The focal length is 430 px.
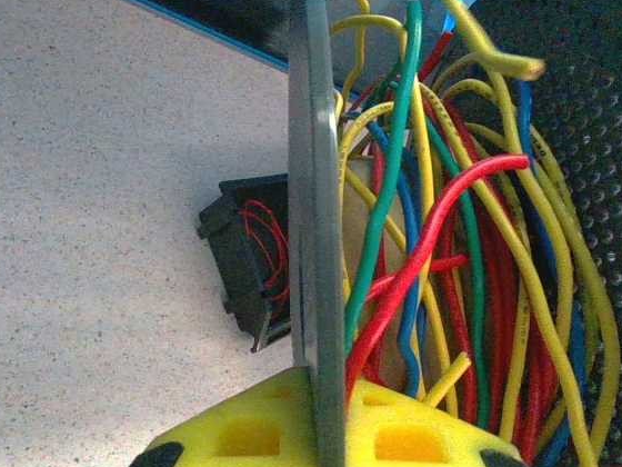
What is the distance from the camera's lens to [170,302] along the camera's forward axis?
1.501ft

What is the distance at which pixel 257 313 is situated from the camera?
456 mm

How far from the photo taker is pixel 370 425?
2.70 inches

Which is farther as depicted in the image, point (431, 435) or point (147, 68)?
point (147, 68)

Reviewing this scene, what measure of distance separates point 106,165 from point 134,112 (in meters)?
0.079

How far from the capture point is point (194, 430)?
67mm

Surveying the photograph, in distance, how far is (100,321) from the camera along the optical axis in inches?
16.13

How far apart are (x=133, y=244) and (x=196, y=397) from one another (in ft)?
0.560

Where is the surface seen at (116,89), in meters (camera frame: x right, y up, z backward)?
(-0.220, 0.162, -0.496)

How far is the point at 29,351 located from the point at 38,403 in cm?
4.3

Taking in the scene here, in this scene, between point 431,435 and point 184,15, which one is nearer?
point 431,435

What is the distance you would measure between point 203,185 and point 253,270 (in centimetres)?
14.6

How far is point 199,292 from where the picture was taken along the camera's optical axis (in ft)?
1.581

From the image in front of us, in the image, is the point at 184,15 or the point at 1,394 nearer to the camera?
the point at 1,394

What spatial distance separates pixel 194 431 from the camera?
0.067 m

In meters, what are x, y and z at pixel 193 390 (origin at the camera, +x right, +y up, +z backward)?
(-0.120, -0.161, -0.443)

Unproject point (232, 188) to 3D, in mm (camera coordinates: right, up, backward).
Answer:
(-81, 47, -456)

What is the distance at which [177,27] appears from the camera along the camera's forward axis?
1.906 feet

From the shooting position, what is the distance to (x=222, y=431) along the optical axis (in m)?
0.068

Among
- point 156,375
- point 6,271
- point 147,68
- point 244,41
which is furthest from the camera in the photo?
point 244,41

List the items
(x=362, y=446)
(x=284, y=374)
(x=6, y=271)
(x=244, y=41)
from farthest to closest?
(x=244, y=41) → (x=6, y=271) → (x=284, y=374) → (x=362, y=446)

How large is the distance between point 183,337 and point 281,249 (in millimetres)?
168
